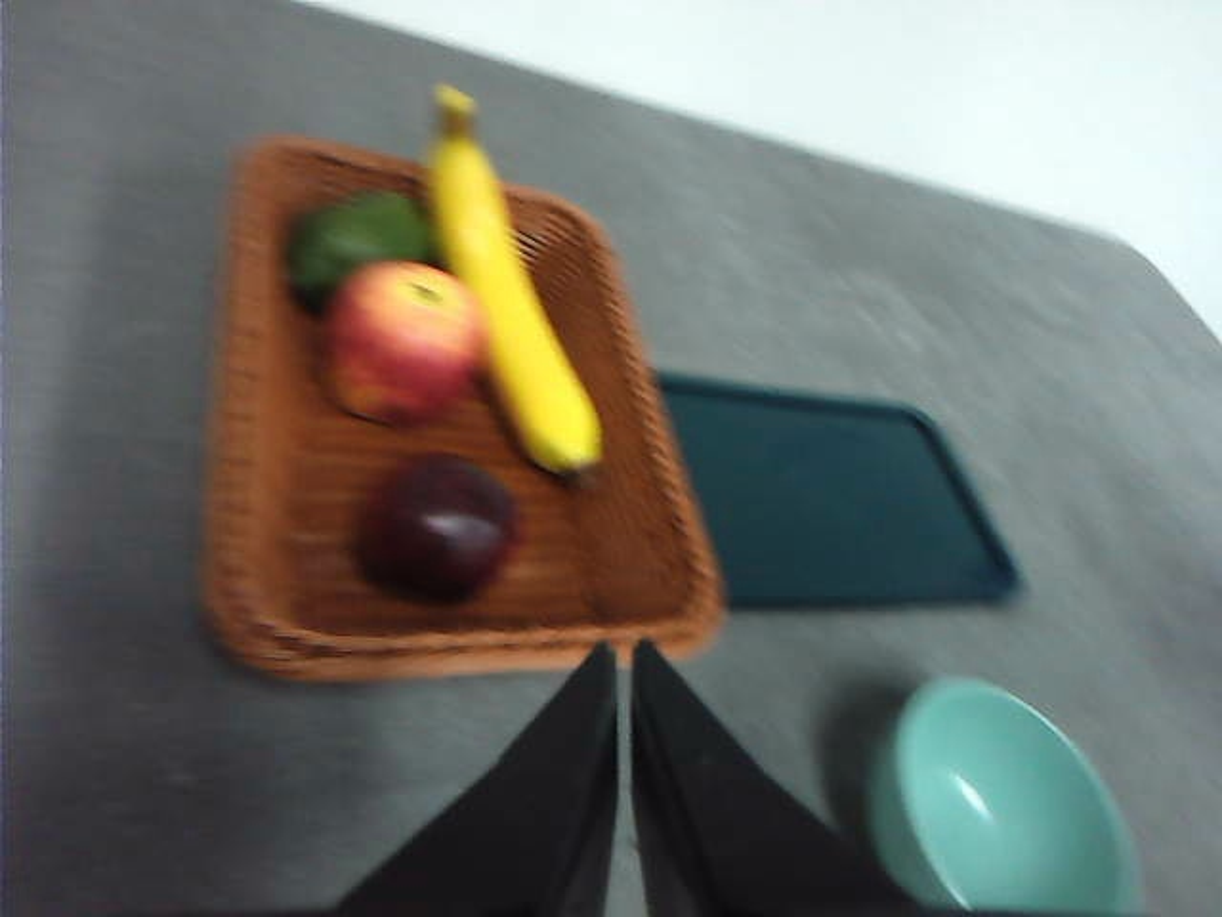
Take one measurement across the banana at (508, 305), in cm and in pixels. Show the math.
True span ≈ 17.8 cm
Opposite edges: (439, 129), (573, 470)
Apparent span = √((573 − 439)² + (470 − 129)²) = 366 px
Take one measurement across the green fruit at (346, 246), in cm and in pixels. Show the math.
True span ≈ 7.5 cm
Opposite edges: (289, 272), (427, 212)
Apparent span = √((427 − 289)² + (272 − 212)²) = 150 px
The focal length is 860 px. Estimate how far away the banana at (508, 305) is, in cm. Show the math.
Depth = focal length × true span / apparent span = 860 × 17.8 / 366 = 41.8 cm
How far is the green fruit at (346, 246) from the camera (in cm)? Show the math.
Depth = focal length × true span / apparent span = 860 × 7.5 / 150 = 43.0 cm
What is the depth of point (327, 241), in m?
0.405
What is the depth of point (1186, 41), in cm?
86.5
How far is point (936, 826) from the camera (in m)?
0.416
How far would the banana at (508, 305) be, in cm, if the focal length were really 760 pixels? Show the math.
Depth = focal length × true span / apparent span = 760 × 17.8 / 366 = 37.0 cm
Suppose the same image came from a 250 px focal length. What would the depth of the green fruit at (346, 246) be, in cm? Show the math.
Depth = focal length × true span / apparent span = 250 × 7.5 / 150 = 12.5 cm
